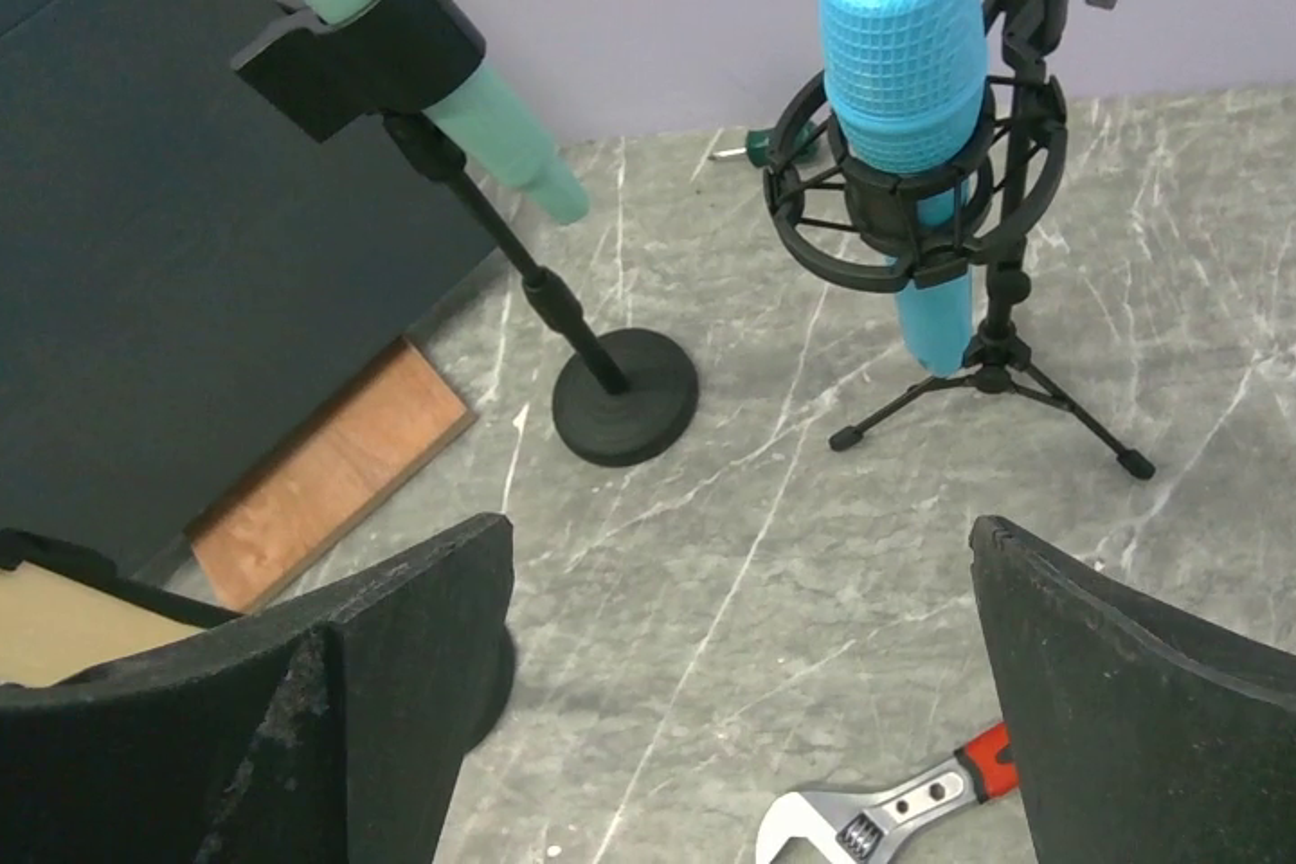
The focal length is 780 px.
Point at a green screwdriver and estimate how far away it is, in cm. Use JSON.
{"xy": [807, 152], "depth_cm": 27.3}
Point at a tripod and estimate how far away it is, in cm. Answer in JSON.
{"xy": [998, 355], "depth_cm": 47.1}
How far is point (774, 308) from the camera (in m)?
0.59
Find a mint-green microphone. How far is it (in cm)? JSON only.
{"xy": [479, 116], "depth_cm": 31.8}
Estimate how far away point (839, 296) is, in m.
0.59
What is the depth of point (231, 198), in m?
0.52
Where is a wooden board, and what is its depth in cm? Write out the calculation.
Pixel: (378, 432)
Endpoints: (209, 580), (440, 377)
Apparent span = √((440 - 209)² + (580 - 377)²) = 308 px
True span ≈ 22.0 cm
Depth = focal length × true span / apparent span = 780 × 22.0 / 308 = 55.7 cm
